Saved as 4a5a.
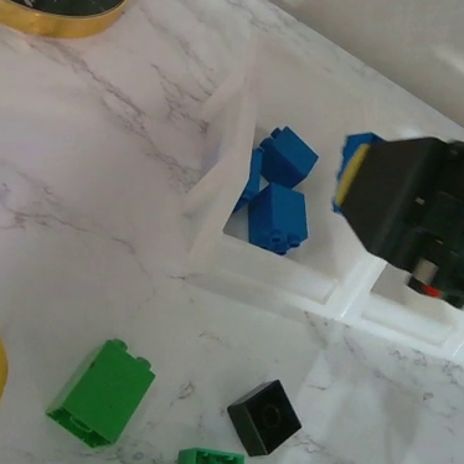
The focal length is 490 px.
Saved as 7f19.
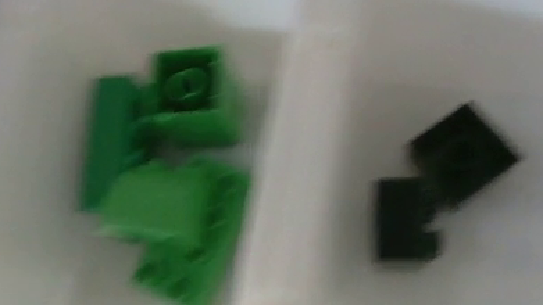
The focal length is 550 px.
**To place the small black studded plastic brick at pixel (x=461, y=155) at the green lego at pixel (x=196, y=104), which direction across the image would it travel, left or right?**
Left

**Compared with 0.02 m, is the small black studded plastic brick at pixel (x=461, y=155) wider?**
Yep

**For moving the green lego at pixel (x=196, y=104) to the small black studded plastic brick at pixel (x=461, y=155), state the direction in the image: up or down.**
Down

